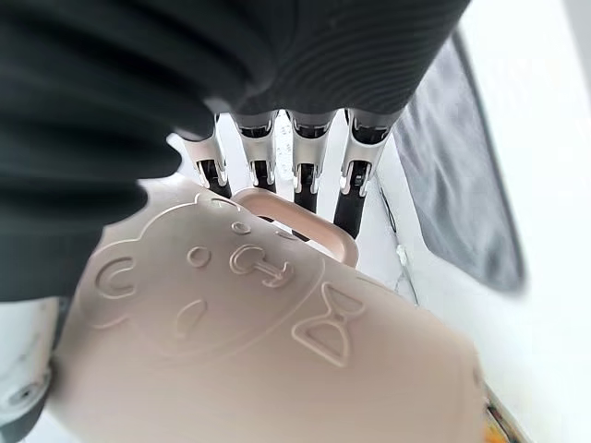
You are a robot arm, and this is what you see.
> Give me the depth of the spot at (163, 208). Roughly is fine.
9 centimetres
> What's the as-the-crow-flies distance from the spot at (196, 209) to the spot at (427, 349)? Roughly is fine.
7 centimetres
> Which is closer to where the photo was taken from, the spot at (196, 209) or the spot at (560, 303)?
the spot at (196, 209)
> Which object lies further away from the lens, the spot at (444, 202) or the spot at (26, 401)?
the spot at (444, 202)
